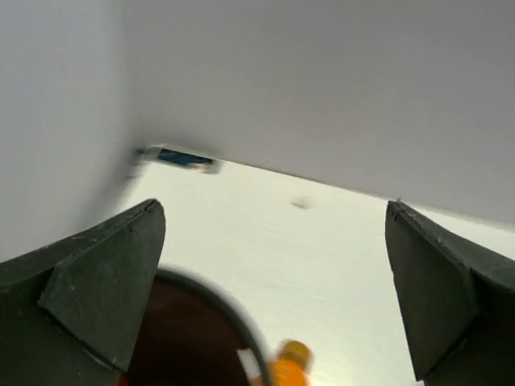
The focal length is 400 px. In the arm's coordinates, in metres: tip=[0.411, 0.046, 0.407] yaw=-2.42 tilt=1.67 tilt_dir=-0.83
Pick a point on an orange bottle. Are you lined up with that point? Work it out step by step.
Orange bottle: pixel (289, 369)
Where the gripper would land if lowered vertically: (226, 378)
Offset right in the image ≈ 0.074 m
Offset up in the image ≈ 0.056 m
Image right, in the arm's axes = (cos(yaw), sin(yaw)) = (cos(-2.42), sin(-2.42)) = (-0.751, -0.661)
Image up, in the arm's axes = (-sin(yaw), cos(yaw)) = (0.661, -0.751)
Move = offset right × image right + offset up × image up = 0.074 × (-0.751, -0.661) + 0.056 × (0.661, -0.751) = (-0.019, -0.091) m
Goal = tip + move = (0.411, 0.046) + (-0.019, -0.091) = (0.392, -0.045) m
Distance to move = √((-0.019)² + (-0.091)²) = 0.093 m
Lined up (within 0.02 m)? 0.093 ≥ 0.02, so no
